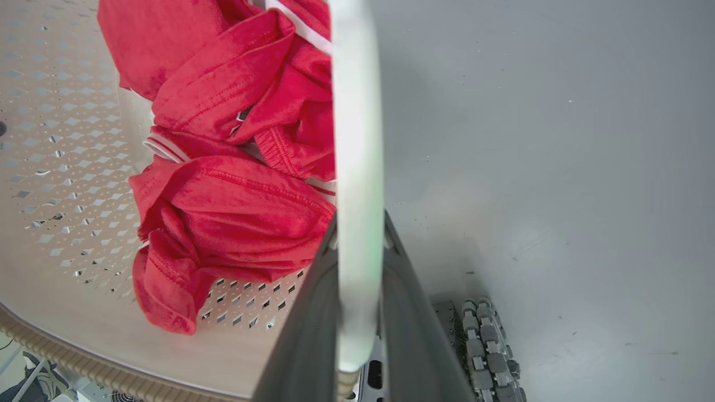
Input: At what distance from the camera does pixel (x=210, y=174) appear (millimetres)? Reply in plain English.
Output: I'd say 196 mm.
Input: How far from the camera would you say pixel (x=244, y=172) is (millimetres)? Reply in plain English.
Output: 199 mm or so.
